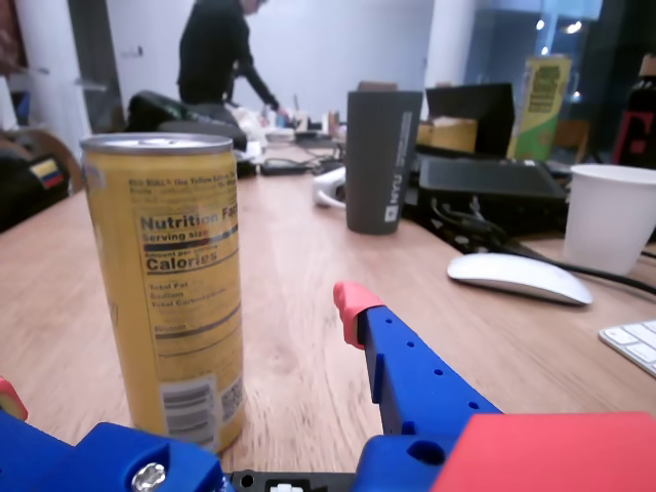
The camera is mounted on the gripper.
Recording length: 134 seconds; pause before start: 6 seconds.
Query: Which one is closer to the lens, pixel (x=176, y=262) or pixel (x=218, y=425), in this image? Use a full sentence.
Result: Pixel (x=176, y=262) and pixel (x=218, y=425) differ in depth, and the closer of them is pixel (x=176, y=262).
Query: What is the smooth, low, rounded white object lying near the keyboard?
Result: It is a computer mouse.
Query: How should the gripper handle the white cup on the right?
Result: Grip gently and keep it upright.
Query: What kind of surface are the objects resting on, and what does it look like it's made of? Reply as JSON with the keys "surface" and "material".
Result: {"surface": "table", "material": "wood"}
Query: What's the z-distance of the can at (x=169, y=288) from the camera? Roughly is fine. Use a full sentence.
Result: In camera coordinates, the can at (x=169, y=288) has a depth of 123 mm.
Query: From where this photo was taken, how far away is pixel (x=219, y=289)? Roughly is fine. Tell me briefly.
Result: Measured from the camera, pixel (x=219, y=289) is 133 mm away.
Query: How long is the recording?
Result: The recording is 134 seconds long.
